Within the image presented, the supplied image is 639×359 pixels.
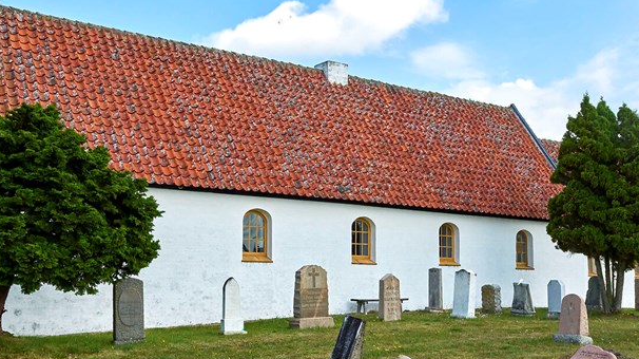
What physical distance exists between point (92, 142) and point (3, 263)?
216 inches

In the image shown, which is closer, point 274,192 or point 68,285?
point 68,285

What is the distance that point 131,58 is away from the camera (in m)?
20.9

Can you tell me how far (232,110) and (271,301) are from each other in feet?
19.2

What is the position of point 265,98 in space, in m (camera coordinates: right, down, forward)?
(-1.73, -2.56, 22.50)

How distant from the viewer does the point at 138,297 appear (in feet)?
49.2

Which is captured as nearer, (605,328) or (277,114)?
(605,328)

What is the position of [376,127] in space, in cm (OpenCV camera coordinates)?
(197, -178, 2422)

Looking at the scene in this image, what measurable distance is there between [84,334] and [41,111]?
5724 mm

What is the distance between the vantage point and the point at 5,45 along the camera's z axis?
733 inches

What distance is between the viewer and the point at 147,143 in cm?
1838

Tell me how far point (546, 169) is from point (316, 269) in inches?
544

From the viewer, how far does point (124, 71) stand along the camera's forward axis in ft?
66.4

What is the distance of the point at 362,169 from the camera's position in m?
22.0

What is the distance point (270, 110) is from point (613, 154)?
10.3m

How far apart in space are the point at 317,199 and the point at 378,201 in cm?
214

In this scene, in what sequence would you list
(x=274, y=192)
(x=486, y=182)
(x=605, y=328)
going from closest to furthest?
(x=605, y=328), (x=274, y=192), (x=486, y=182)

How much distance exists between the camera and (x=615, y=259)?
2061cm

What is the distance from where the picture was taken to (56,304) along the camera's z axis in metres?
16.6

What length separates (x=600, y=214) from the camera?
20042mm

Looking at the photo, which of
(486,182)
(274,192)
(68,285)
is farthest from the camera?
(486,182)

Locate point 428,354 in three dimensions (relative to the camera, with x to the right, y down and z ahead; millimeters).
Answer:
(1988, 3181, 12667)

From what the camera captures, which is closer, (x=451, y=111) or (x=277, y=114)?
(x=277, y=114)
